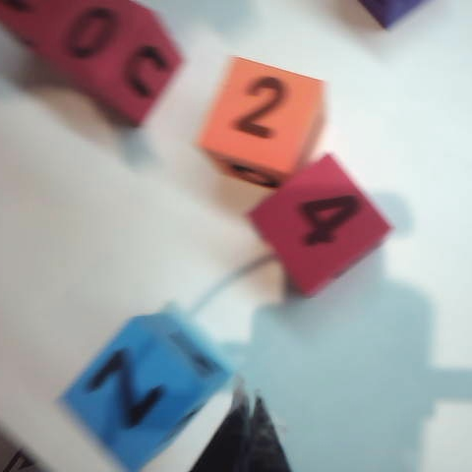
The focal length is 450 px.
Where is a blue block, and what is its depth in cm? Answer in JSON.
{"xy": [144, 388], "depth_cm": 20.3}
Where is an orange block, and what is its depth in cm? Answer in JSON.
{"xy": [262, 118], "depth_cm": 22.2}
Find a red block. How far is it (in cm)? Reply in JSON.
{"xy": [321, 221], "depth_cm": 20.9}
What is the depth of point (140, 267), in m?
0.267
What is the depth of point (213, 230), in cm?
26.6
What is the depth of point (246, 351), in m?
0.251
